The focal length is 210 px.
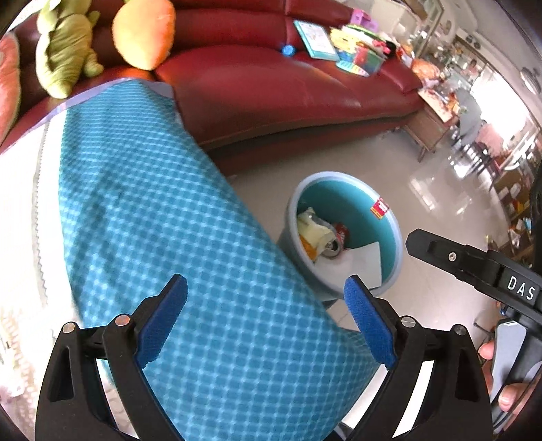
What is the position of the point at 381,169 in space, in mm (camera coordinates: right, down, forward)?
(707, -321, 1190)

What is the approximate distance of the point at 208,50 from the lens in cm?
61.8

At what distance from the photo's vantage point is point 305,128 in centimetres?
69.4

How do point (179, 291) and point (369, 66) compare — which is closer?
point (179, 291)

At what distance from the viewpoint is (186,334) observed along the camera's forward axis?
14.9 centimetres

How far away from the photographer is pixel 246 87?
502 mm

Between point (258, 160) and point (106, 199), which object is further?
point (258, 160)

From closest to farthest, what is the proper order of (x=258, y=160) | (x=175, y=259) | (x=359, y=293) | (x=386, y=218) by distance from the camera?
(x=359, y=293), (x=175, y=259), (x=386, y=218), (x=258, y=160)

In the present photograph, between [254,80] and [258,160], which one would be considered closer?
[254,80]

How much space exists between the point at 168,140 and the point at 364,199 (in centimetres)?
37.1

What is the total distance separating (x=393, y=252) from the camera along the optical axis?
35.3cm

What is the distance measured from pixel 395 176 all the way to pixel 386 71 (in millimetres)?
768

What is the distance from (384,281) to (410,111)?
1.432 m

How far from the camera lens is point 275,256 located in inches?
8.24

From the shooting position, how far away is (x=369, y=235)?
428 mm

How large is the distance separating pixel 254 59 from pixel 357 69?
0.629m

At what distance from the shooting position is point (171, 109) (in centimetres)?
39.5

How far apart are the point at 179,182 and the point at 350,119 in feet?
2.618

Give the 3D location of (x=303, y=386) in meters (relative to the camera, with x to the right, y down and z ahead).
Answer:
(0.031, 0.153, 0.150)

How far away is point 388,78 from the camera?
1.053 m

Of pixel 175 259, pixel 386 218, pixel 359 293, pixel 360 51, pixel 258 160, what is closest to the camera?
pixel 359 293

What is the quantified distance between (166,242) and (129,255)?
4.0 cm

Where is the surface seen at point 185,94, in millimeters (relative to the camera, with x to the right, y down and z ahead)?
(-214, -321, 438)
